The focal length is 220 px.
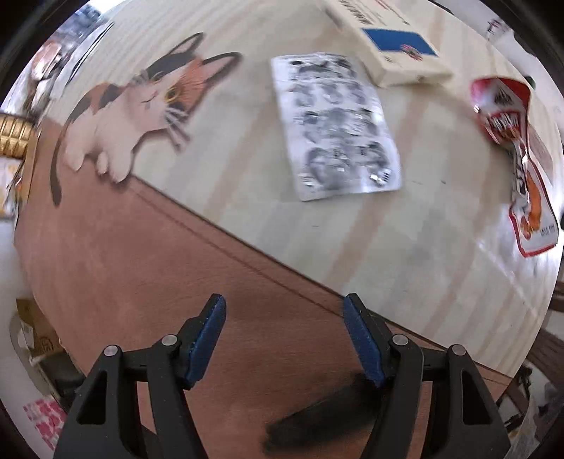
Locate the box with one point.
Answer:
(398,46)

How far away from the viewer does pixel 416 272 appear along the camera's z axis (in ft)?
0.299

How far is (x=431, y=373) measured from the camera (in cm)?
5.2

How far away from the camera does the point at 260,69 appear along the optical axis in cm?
9.7

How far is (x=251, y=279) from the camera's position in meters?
0.100

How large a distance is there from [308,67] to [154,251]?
137mm

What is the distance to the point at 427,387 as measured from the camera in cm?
9.3

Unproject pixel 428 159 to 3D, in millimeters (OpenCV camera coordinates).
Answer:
(76, -42, 89)

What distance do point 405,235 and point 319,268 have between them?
0.045 m

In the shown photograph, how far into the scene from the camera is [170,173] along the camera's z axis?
0.105 m

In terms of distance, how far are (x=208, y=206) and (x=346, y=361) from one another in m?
0.106

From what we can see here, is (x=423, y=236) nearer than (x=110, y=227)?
Yes

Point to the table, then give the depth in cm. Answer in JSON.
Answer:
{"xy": [405, 247], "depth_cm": 9.2}

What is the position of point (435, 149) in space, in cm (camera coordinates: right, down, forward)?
(8.3, -4.8, 8.8)

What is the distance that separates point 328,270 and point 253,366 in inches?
2.58

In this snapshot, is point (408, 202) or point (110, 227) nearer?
point (408, 202)

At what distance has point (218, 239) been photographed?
101 millimetres

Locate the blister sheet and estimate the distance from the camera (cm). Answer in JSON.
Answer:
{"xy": [336, 127], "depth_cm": 9.3}

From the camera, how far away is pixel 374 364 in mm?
62
